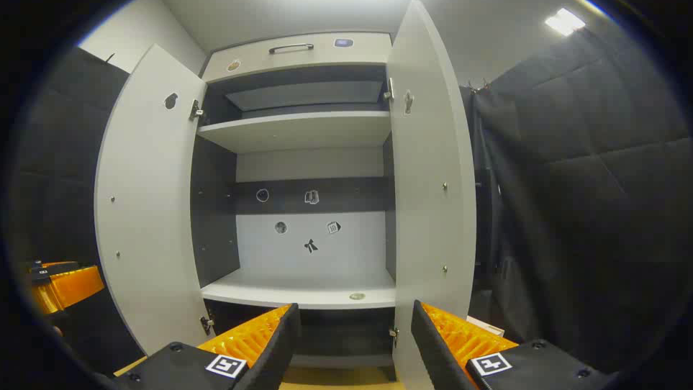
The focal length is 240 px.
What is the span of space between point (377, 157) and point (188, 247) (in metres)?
0.612

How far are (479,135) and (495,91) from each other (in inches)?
11.77

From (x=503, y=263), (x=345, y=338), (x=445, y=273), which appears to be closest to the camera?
(x=445, y=273)

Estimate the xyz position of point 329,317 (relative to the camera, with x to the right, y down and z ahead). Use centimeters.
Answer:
(-6.3, 46.9, 67.6)

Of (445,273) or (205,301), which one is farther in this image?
(205,301)

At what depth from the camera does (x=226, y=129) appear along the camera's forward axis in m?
0.484

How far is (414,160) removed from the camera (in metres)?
0.311

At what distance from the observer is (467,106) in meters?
1.061

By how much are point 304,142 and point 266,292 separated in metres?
0.475

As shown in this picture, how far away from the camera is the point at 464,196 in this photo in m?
0.172

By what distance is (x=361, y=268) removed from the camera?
2.279ft

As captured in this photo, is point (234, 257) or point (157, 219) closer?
point (157, 219)

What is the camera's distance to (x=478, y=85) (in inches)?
41.37

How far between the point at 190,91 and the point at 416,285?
633 millimetres

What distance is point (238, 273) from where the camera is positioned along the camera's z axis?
600mm

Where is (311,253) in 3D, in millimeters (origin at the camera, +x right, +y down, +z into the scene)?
(-112, 208, 697)

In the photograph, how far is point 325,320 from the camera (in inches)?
25.76

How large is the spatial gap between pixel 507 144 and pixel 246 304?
117.2cm

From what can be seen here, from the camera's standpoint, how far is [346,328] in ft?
1.962

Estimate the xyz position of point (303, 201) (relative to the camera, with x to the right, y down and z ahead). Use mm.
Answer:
(-136, 23, 714)

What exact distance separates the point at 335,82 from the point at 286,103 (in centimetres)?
20.7

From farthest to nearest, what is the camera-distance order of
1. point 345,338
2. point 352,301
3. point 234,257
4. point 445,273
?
point 234,257 > point 345,338 > point 352,301 > point 445,273

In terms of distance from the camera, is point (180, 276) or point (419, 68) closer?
point (419, 68)
